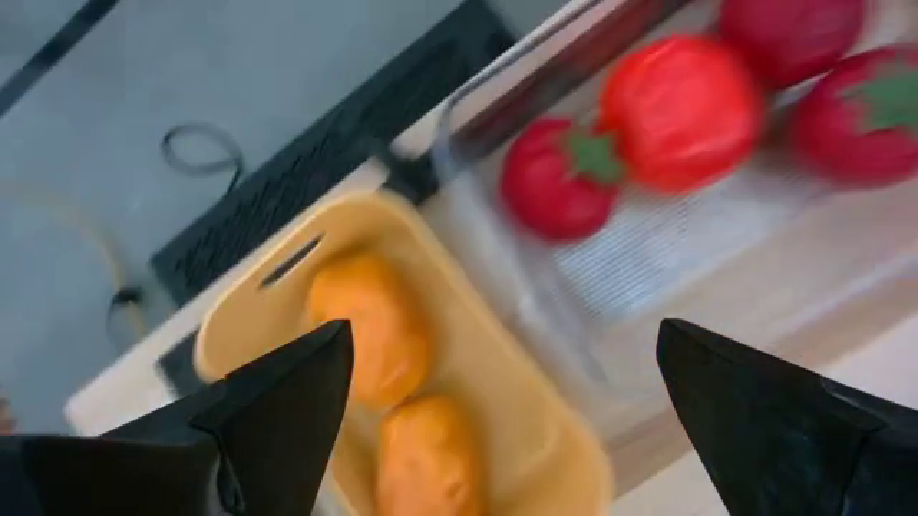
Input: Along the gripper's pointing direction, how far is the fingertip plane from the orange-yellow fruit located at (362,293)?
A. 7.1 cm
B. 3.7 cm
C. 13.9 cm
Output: C.
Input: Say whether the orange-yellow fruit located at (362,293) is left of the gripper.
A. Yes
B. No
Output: A.
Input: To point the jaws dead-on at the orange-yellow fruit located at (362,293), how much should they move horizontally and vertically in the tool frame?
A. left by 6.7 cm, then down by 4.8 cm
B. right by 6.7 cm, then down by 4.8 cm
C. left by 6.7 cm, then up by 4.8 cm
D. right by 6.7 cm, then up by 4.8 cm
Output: A.
